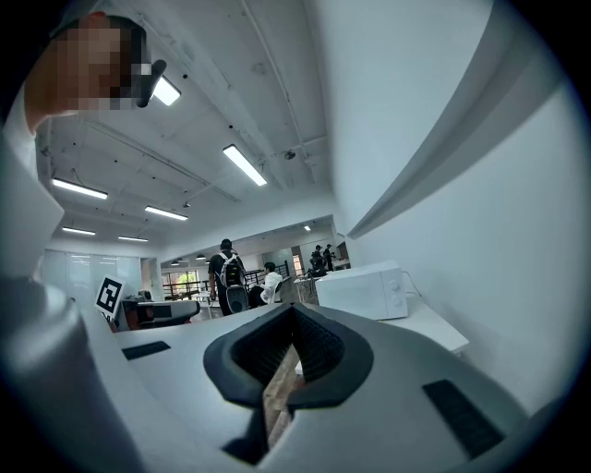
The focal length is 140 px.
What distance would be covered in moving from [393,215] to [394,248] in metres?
0.340

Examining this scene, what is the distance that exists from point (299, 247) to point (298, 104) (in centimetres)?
445.9

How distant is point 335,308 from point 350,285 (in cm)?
15.9

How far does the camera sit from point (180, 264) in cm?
474.9

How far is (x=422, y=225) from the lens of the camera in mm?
727

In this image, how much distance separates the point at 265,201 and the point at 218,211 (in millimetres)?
1758

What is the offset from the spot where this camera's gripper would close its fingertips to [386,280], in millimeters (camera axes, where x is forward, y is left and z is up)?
(457, -442, -158)

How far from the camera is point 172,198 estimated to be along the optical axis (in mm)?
3351

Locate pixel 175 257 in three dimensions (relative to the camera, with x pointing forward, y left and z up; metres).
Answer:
(4.704, 4.798, -0.909)

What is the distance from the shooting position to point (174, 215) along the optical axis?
3.059 m

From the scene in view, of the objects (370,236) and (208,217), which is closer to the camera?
(370,236)

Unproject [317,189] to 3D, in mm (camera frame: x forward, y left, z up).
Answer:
(3650, -651, 1226)

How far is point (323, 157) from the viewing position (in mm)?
2649

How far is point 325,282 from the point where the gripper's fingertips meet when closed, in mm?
688

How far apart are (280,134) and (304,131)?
18.17 inches

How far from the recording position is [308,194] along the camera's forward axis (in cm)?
369.3

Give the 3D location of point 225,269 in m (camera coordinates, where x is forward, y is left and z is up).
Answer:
(1.966, 1.020, -0.518)

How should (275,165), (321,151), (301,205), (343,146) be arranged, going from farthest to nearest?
(301,205) > (275,165) > (321,151) > (343,146)

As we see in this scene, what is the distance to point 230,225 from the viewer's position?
166.00 inches

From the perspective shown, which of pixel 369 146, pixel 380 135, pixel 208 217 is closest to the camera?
pixel 380 135

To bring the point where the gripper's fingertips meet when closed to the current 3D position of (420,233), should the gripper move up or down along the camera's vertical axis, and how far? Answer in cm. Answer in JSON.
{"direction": "up", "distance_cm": 6.6}

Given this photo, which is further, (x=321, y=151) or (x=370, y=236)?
(x=321, y=151)

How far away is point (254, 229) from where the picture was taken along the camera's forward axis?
400.0 cm

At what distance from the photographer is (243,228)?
4.098 metres

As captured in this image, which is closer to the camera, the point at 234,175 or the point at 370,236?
the point at 370,236

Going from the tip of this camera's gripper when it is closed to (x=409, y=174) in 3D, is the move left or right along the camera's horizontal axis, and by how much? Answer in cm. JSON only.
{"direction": "right", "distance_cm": 67.9}

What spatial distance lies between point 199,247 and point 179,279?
6.499ft
